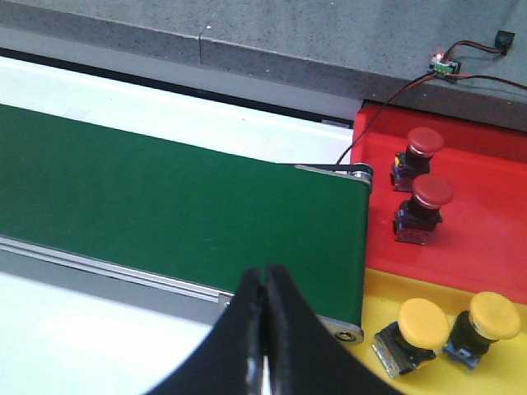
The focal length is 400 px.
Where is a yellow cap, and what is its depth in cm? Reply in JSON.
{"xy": [423, 322], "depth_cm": 29.8}
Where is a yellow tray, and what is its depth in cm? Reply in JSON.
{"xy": [500, 374], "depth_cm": 35.3}
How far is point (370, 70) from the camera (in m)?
0.486
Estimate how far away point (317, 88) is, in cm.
51.9
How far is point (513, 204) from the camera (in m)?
0.481
